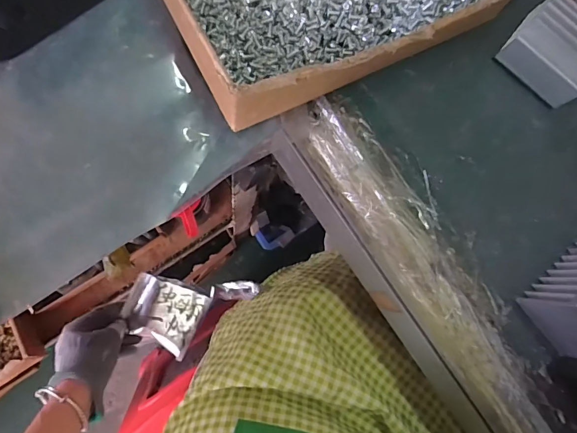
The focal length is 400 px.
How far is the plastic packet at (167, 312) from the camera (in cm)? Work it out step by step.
Edges: (128, 294), (197, 329)
Physical size ≈ 9.4 cm
Size in the image = √((197 - 128)² + (329 - 294)²) = 77 px
Distance = focal length × physical size / size in the image = 400 × 9.4 / 77 = 48.8 cm
